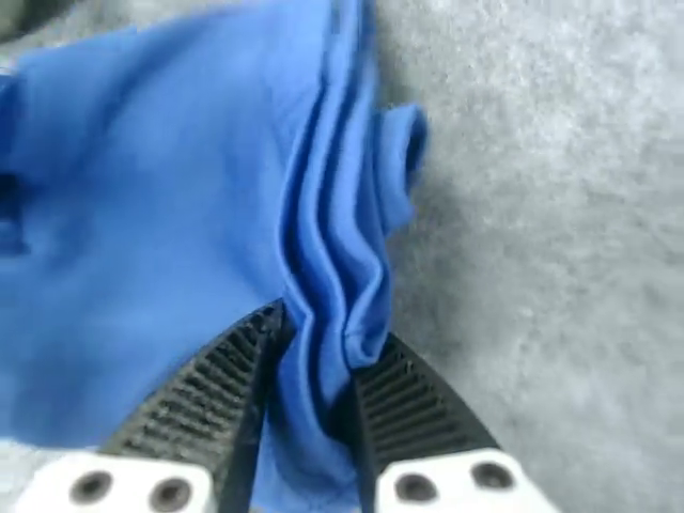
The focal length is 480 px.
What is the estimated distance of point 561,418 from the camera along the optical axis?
0.500 feet

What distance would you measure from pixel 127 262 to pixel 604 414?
15.6 centimetres

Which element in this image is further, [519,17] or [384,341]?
[519,17]

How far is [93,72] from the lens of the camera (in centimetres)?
14.9

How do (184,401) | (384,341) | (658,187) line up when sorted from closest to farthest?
(184,401), (384,341), (658,187)

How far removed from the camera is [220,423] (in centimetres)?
8.9

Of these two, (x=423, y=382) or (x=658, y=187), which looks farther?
(x=658, y=187)

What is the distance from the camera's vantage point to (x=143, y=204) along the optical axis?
0.507ft

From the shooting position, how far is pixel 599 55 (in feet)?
0.467

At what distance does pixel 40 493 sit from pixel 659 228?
161 mm

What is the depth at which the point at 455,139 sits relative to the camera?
15.3cm

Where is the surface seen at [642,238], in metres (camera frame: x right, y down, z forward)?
(0.090, -0.003, 0.144)

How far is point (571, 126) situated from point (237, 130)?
9.9 centimetres

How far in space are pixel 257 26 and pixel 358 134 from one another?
0.052 meters

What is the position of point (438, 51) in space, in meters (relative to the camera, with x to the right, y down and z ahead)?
(0.032, -0.062, 0.152)

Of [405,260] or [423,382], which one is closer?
[423,382]

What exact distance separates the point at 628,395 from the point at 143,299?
0.152m

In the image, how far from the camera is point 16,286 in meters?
0.156

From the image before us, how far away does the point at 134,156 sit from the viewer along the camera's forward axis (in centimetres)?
15.4

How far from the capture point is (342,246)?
0.377ft

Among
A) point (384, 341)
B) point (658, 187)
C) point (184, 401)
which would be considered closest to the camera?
point (184, 401)

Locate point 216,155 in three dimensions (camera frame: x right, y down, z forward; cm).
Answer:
(-3.7, -2.9, 14.9)
